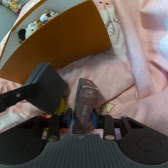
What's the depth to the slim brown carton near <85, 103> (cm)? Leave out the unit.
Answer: 11.6
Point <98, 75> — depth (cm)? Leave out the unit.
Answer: 18.1
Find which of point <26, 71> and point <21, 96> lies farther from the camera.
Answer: point <26, 71>
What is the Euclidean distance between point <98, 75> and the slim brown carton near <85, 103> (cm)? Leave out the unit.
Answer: 8.0
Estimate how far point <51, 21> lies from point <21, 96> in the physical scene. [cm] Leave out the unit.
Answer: 10.6
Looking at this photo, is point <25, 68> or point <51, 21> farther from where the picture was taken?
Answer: point <25, 68>
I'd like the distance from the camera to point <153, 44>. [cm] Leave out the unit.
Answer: 11.7
